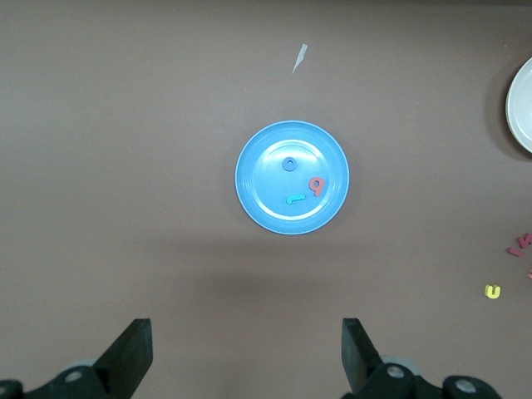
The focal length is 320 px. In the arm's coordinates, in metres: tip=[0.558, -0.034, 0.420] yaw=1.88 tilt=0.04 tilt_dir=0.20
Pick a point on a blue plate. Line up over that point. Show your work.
Blue plate: at (293, 168)
Spot straight below the gripper: (264, 208)
Offset right in the picture ~ 0.053 m
Offset up in the picture ~ 0.071 m
Picture right, in the arm's axes = (cos(yaw), sin(yaw)) = (cos(1.88), sin(1.88)) = (-0.304, 0.953)
Picture up, in the arm's axes = (-sin(yaw), cos(yaw)) = (-0.953, -0.304)
Move = offset right * picture right + offset up * picture up = 0.053 * (-0.304, 0.953) + 0.071 * (-0.953, -0.304) = (-0.084, 0.029) m
Target = tip + move = (0.558, -0.034) + (-0.084, 0.029) = (0.474, -0.005) m
Length of the move = sqrt((-0.084)**2 + 0.029**2) = 0.089 m
Lined up before the move (within 0.02 m)? 0.089 >= 0.02, so no
